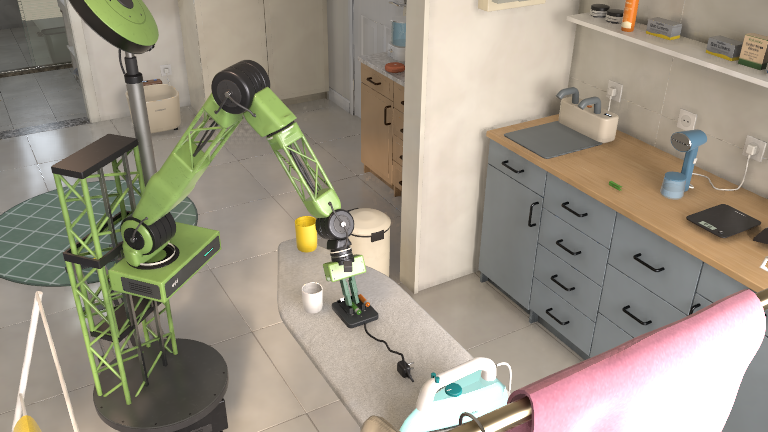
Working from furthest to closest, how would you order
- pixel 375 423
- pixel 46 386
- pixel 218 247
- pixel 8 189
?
pixel 8 189 → pixel 46 386 → pixel 218 247 → pixel 375 423

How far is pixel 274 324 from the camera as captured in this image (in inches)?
137.57

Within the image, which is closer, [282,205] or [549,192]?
[549,192]

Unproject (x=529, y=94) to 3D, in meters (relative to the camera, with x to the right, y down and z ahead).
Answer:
(0.700, -0.584, 3.530)

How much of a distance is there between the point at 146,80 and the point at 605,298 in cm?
401.7

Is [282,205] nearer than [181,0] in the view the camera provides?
Yes

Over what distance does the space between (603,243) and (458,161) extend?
853 mm

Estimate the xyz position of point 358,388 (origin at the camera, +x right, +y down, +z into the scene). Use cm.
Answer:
(-6.5, 43.7, 185.9)

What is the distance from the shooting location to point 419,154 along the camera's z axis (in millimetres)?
3330

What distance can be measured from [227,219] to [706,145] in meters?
2.640

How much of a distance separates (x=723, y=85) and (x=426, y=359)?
177.3 centimetres

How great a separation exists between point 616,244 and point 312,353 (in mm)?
1430

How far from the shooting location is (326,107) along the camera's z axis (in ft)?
19.520

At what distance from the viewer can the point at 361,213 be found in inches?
143.39

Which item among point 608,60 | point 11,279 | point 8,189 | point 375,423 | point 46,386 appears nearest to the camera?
point 375,423

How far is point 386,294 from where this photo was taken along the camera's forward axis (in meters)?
2.212

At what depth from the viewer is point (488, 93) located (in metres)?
3.395

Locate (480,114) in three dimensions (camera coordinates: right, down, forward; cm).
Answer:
(45.0, -47.4, 342.7)

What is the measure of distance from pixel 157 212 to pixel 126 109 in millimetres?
3748

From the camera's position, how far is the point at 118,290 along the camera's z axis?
2425mm

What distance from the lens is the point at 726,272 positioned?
2.420m

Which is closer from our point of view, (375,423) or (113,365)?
(375,423)

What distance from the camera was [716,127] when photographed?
9.698ft
